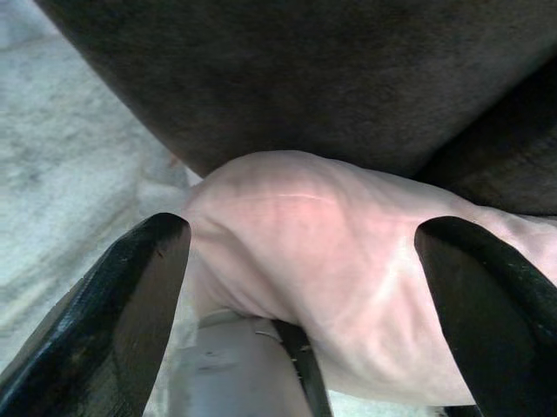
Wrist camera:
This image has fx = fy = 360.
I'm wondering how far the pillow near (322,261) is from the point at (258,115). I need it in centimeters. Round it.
The distance is about 8 cm.

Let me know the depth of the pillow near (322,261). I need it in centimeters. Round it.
Depth: 16 cm.

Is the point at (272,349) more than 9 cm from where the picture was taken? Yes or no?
yes

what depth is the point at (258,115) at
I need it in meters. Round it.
0.19 m or so.

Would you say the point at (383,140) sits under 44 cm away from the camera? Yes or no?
yes

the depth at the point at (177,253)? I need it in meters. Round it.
0.09 m.

